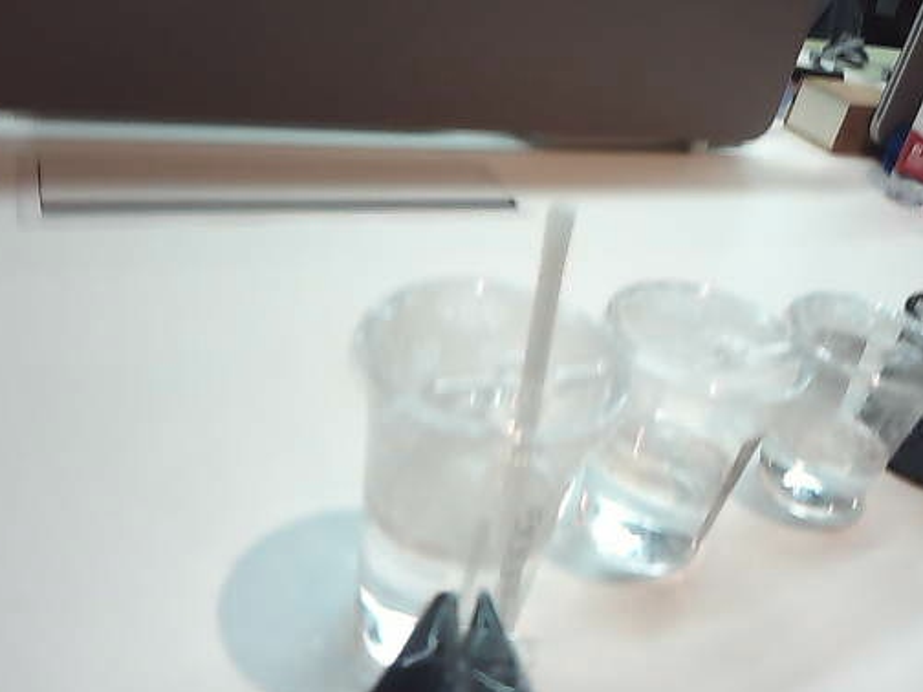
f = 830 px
<question>How far past the fingertips, in the pointing direction, is the straw at (522,520)? [cm] No need to be exact. Answer in JSON.</question>
<answer>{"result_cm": 15}</answer>
